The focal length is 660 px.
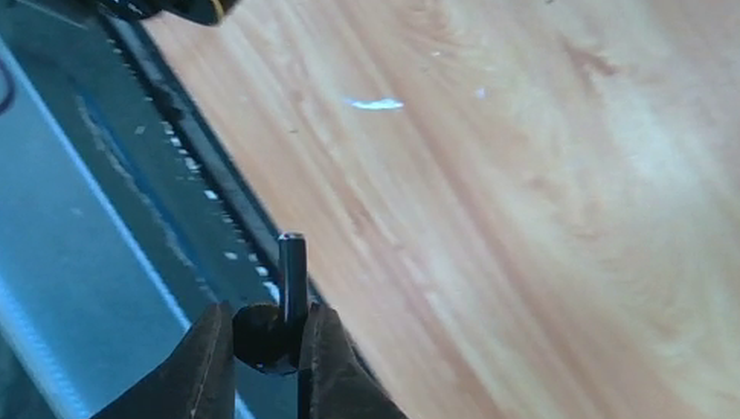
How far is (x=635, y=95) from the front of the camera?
0.244m

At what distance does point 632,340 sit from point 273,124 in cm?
20.3

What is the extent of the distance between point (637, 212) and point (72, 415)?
2.478ft

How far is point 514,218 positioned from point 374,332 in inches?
4.84

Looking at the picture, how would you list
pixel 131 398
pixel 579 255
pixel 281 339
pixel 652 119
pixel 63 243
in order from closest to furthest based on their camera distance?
pixel 131 398 → pixel 281 339 → pixel 652 119 → pixel 579 255 → pixel 63 243

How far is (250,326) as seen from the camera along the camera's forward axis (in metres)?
0.136

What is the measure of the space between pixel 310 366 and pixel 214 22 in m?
0.102

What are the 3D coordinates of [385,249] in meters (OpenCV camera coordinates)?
(0.007, 0.021, 0.346)

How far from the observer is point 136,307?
1.776ft

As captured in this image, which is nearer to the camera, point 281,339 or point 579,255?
point 281,339

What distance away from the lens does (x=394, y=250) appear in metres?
0.342

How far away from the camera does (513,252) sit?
300 mm

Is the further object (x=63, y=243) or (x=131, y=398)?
(x=63, y=243)

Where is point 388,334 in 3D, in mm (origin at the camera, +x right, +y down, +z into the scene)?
(9, 71, 371)

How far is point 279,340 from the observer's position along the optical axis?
5.23 inches

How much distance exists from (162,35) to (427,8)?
18.1 cm

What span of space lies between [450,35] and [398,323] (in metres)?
0.160

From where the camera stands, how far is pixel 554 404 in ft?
1.052

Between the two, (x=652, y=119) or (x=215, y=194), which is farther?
(x=215, y=194)

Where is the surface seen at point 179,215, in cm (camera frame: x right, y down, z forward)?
(-13.4, 0.4, 44.7)

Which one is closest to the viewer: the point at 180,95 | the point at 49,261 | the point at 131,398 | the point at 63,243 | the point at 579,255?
the point at 131,398

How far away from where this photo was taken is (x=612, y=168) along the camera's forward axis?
25.9cm

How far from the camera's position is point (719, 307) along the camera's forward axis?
0.257 metres
